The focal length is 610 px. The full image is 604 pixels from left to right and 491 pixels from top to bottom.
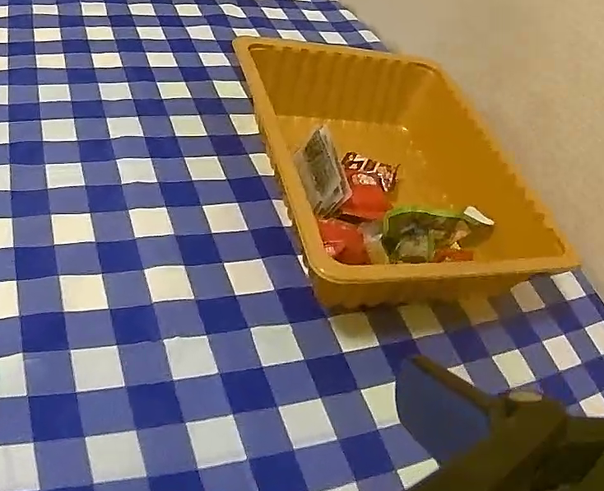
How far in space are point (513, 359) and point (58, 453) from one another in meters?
0.31

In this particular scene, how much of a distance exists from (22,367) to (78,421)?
0.151 feet

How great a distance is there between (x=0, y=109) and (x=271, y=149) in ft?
0.78

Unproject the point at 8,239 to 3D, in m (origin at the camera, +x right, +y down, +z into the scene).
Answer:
(-0.191, -0.003, 0.369)

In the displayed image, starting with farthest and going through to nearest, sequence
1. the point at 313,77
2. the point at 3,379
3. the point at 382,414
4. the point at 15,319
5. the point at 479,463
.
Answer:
the point at 313,77 > the point at 382,414 > the point at 15,319 > the point at 3,379 > the point at 479,463

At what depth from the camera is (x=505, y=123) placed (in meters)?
0.58

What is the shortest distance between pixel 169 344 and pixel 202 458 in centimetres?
7.5

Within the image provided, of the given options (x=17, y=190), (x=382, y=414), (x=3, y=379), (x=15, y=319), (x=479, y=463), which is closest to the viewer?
(x=479, y=463)

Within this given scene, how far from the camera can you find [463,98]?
53.8 centimetres

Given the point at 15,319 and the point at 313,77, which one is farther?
the point at 313,77

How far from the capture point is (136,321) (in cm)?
35.5

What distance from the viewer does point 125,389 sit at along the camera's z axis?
32.2cm

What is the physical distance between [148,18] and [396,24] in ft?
0.96

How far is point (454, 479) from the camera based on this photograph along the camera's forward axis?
0.08 metres

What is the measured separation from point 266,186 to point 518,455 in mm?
405

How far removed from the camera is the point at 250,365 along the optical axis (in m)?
0.36

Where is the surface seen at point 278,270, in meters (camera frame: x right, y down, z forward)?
(-0.016, 0.017, 0.418)

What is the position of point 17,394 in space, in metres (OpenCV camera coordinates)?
(-0.150, 0.082, 0.299)

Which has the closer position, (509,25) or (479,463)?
(479,463)

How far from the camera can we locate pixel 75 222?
395mm

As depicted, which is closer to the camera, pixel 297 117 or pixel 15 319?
pixel 15 319

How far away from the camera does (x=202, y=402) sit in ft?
1.08

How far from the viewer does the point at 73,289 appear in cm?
35.7
